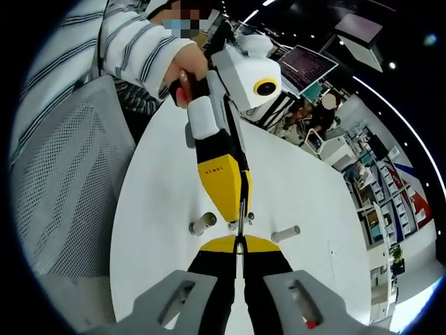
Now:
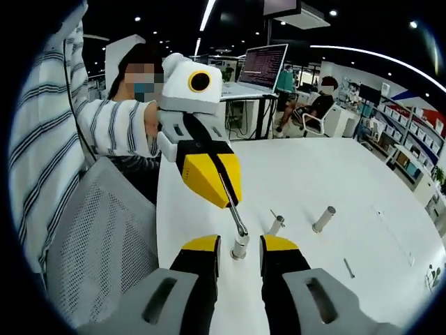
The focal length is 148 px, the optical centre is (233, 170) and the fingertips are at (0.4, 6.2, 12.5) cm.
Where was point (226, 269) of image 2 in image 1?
[179, 239]
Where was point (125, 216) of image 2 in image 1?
[101, 145]
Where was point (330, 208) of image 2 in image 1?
[296, 227]
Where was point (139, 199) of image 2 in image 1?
[124, 134]
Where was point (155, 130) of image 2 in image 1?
[177, 75]
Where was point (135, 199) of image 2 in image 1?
[119, 132]
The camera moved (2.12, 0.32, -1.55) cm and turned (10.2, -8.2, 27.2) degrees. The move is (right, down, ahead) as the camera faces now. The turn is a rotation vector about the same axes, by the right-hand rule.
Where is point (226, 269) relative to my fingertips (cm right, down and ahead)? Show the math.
Same point in image 1: (179, 239)
Lens distortion: noticeable, but triangulation still works here
With the camera's turn undone = (179, 239) rotated by (-10.2, 8.2, -27.2) degrees = (243, 286)
Parallax in x = 243 − 226 = 17 px
Pixels from centre = 243 − 233 = 10 px
Depth = (focal length × move right − pixels from centre × move ahead) ÷ parallax = (148 × 2.12 − 10 × (-1.55)) ÷ 17 = (313.76 − (-15.5)) ÷ 17 = 329.26 ÷ 17 = 19.4 cm
Right of the camera ≈ -1.2 cm
Down from the camera ≈ 15.5 cm
Offset = (right, down, depth) − fingertips = (-1.2, 15.5, 19.4) − (0.4, 6.2, 12.5) = (-1.6, 9.3, 6.9) cm
Between the fingers? no
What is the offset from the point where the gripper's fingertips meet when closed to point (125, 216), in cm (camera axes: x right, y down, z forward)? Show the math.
Same point in image 1: (101, 145)
Lens distortion: too large to triangulate
Depth ≈ 20.0 cm
Right of the camera ≈ -19.2 cm
Down from the camera ≈ 8.2 cm
Offset = (right, down, depth) − fingertips = (-19.2, 8.2, 20.0) − (0.4, 6.2, 12.5) = (-19.6, 2.0, 7.5) cm
Between the fingers? no
